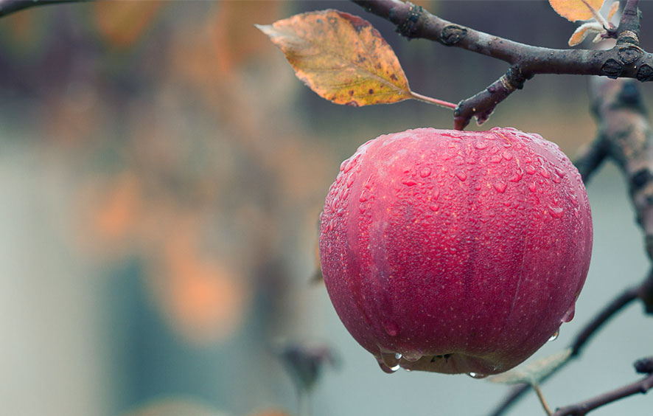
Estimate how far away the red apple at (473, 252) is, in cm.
105.5
